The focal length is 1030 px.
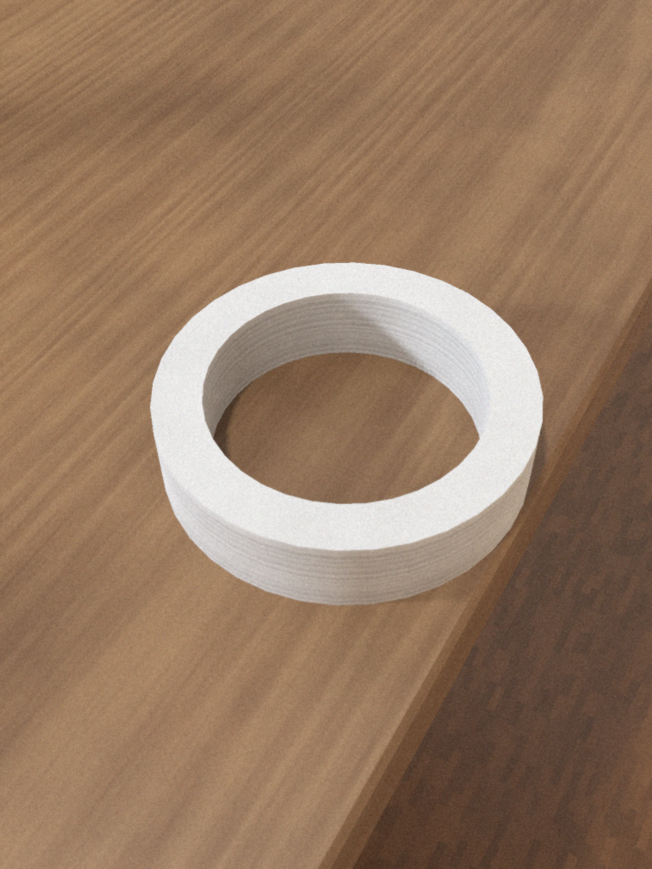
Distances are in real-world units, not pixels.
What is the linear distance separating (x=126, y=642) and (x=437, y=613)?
0.251 ft

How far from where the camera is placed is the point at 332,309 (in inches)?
11.89

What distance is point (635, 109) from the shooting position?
401 millimetres

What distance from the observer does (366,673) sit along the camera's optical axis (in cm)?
24.5

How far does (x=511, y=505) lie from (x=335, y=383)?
0.072 meters

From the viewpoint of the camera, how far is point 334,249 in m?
0.348

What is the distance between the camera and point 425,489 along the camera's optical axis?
25.0 cm

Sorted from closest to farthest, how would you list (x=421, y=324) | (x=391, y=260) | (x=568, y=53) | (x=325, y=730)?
(x=325, y=730) → (x=421, y=324) → (x=391, y=260) → (x=568, y=53)

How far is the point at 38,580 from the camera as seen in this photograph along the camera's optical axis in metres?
0.263

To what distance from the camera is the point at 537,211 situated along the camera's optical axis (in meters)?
0.360

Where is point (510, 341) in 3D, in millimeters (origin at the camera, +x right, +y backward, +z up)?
(51, -283, 25)

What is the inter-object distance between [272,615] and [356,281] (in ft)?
0.336

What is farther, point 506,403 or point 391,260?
point 391,260

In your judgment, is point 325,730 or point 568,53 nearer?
point 325,730

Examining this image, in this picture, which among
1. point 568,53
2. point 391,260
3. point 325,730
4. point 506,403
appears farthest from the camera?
point 568,53

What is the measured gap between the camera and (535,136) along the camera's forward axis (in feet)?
1.279

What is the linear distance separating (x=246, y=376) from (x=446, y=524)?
3.49 inches

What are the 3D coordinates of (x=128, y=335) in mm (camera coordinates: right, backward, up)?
(-61, -322, 31)

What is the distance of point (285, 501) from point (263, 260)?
0.122 meters

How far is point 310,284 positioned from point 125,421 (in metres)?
0.067

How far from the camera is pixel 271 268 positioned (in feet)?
1.121

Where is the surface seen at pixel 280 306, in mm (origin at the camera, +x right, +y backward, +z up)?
(-13, -295, 36)

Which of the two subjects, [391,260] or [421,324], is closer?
[421,324]
